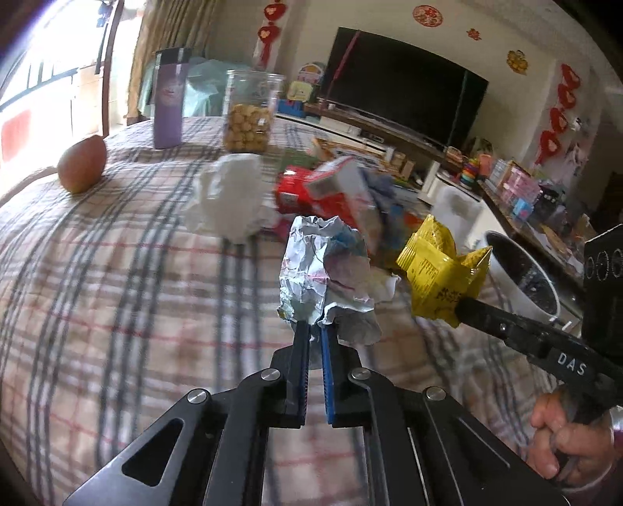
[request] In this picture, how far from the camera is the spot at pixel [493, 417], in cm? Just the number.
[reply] 13.2
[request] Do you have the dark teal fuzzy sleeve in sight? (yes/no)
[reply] no
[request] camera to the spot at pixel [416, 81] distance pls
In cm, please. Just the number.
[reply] 121.8
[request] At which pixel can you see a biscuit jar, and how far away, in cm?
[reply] [250, 113], 32.4 cm
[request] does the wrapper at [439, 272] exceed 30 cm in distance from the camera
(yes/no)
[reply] no
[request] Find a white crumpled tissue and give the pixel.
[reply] [230, 198]
